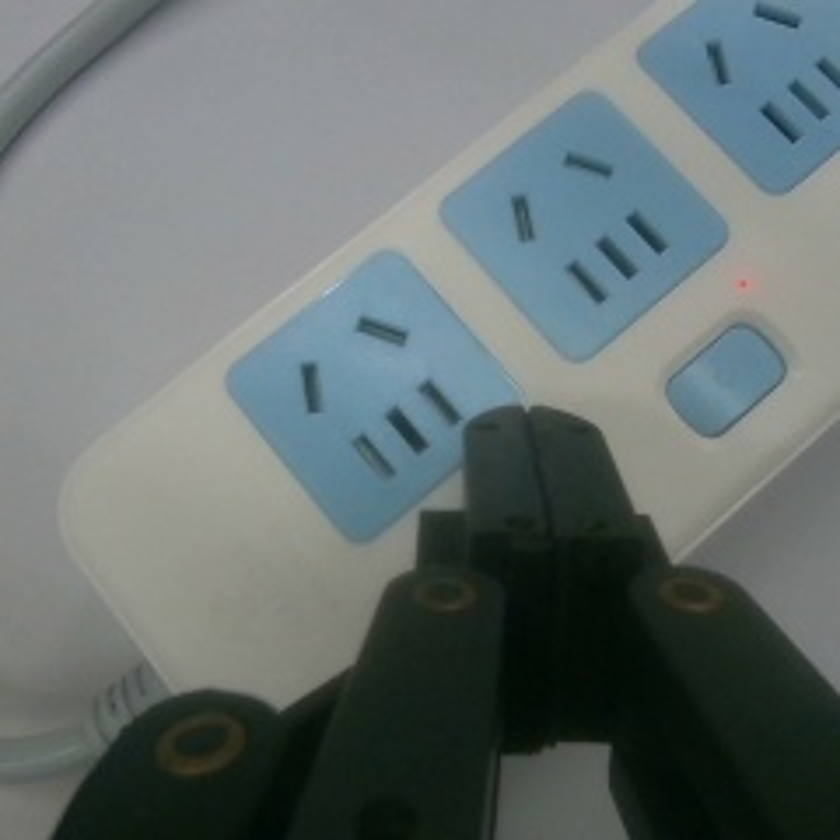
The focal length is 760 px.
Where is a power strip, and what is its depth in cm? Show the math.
Location: (722, 222)
Edge pixels: (442, 174), (716, 524)
Span in the image = √((716 - 442)² + (524 - 174)²) = 444 px
Real span ≈ 6.8 cm
Distance from the camera = focal length · real span / span in the image = 760 · 6.8 / 444 = 11.6 cm
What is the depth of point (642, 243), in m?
0.117
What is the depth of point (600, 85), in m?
0.122
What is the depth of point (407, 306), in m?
0.116
